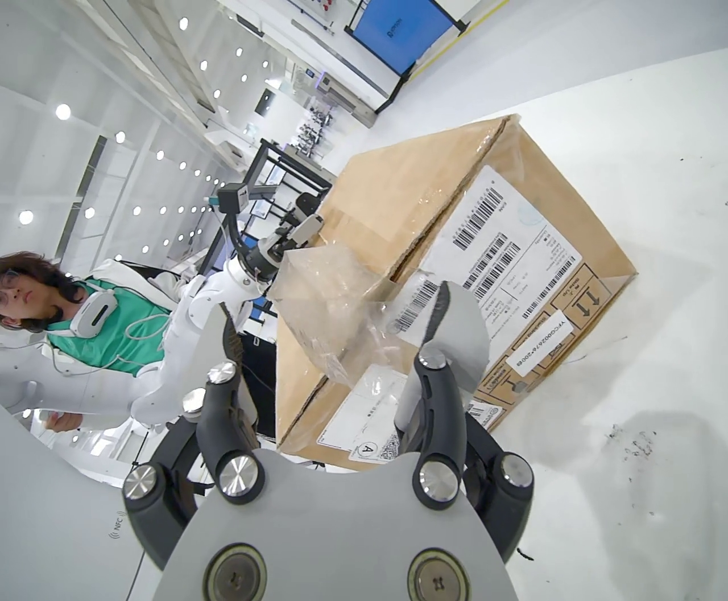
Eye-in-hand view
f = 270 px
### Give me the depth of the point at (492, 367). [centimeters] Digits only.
18

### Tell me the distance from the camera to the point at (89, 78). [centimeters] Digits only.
312

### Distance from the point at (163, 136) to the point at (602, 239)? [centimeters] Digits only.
620

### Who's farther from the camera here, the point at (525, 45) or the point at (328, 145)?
point at (328, 145)

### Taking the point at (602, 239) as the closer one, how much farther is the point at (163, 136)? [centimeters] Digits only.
446

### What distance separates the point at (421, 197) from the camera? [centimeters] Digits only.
16

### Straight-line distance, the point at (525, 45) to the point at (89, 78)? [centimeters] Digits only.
479

